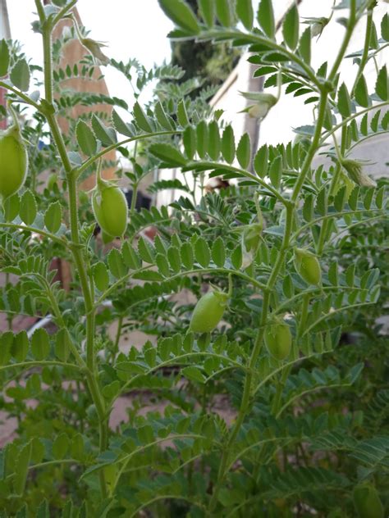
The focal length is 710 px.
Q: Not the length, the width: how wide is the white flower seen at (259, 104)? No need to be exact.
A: Roughly 1cm
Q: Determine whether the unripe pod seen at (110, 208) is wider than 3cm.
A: No
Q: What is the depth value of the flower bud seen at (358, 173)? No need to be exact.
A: Roughly 30cm
